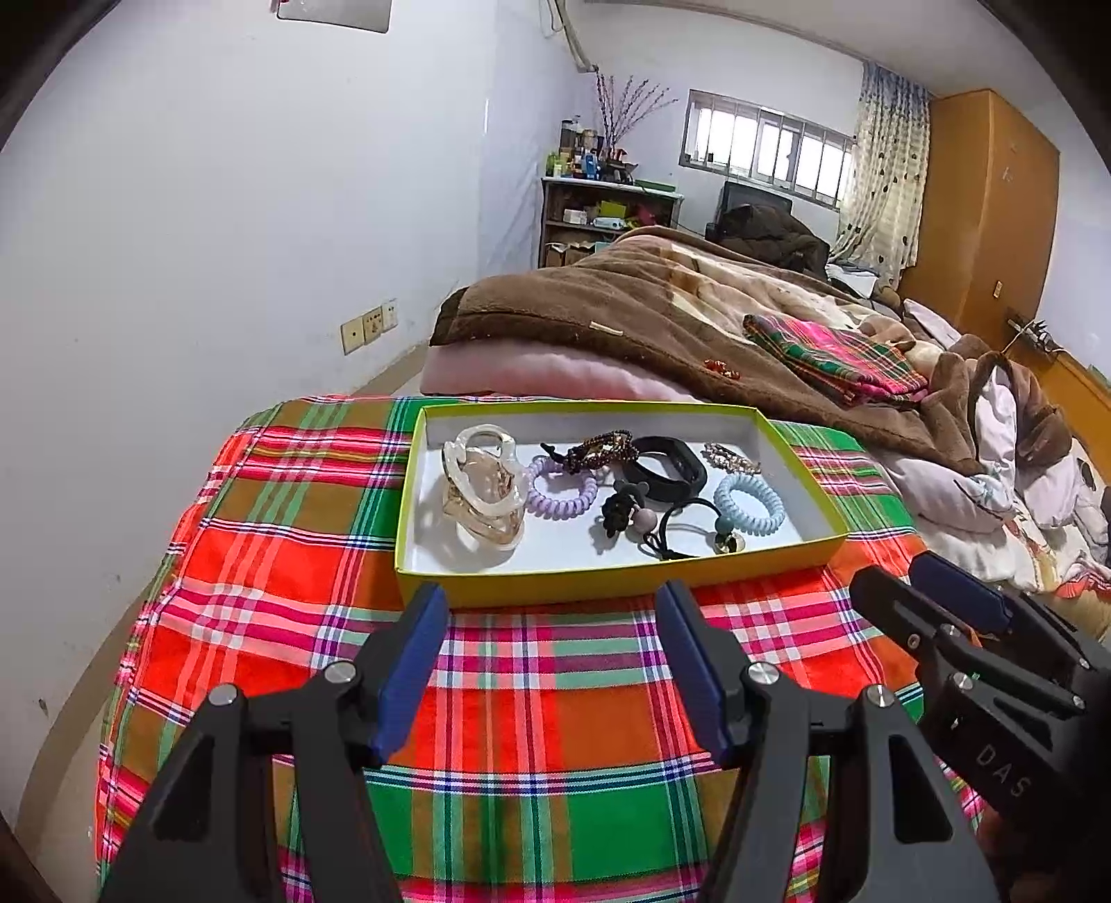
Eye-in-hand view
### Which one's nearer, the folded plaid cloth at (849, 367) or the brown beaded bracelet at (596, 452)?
The brown beaded bracelet

